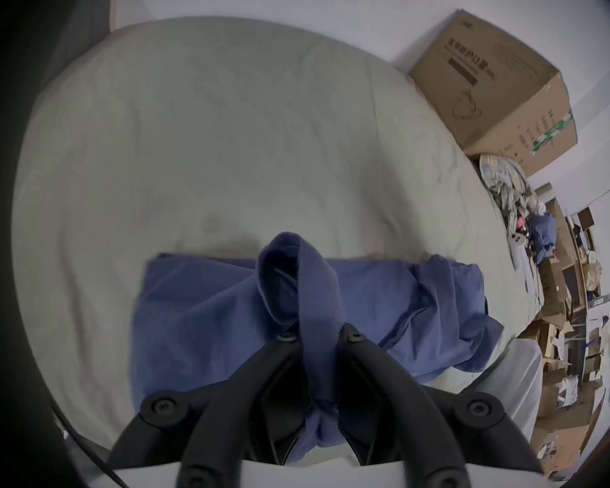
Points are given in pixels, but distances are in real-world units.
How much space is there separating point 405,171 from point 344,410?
35.8 cm

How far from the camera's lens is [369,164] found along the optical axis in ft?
0.963

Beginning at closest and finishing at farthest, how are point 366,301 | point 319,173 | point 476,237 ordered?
point 366,301 < point 319,173 < point 476,237

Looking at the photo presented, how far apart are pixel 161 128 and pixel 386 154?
35.4 centimetres

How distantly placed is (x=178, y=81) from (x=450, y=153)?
2.187ft

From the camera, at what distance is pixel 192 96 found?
0.237 metres

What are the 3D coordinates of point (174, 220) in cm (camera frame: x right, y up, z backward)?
(-12.7, 2.1, -17.7)

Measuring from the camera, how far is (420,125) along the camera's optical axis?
443 millimetres

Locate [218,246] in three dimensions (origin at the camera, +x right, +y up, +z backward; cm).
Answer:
(-8.0, -0.2, -18.4)

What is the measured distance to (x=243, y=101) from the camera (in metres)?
0.263

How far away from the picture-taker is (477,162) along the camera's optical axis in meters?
0.529

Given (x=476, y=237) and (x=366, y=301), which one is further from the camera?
(x=476, y=237)

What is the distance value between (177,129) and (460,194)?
551 mm

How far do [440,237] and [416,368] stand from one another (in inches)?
8.48

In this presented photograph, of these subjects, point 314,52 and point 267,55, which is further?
point 314,52

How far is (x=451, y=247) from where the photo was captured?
29.6 cm

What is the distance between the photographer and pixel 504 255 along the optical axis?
383 millimetres

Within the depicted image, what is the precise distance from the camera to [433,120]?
512 millimetres

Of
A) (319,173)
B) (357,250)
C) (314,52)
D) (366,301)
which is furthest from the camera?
(314,52)

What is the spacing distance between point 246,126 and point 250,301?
0.225 meters

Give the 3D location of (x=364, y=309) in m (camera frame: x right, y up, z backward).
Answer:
(0.057, -0.064, -0.189)

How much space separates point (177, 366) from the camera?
130 millimetres

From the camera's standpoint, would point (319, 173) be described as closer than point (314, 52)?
Yes
